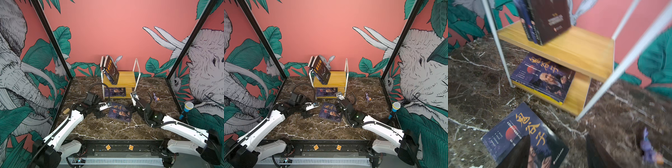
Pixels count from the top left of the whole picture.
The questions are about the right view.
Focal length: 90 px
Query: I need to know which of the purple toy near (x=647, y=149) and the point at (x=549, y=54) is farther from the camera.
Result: purple toy near (x=647, y=149)
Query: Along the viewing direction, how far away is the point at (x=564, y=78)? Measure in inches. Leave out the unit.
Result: 14.3
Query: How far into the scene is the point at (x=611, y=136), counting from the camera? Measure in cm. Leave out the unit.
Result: 33.8
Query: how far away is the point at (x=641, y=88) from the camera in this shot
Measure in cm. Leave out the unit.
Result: 52.2
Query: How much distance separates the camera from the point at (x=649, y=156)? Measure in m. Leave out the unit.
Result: 0.295
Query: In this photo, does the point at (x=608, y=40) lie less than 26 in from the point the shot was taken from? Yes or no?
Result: Yes
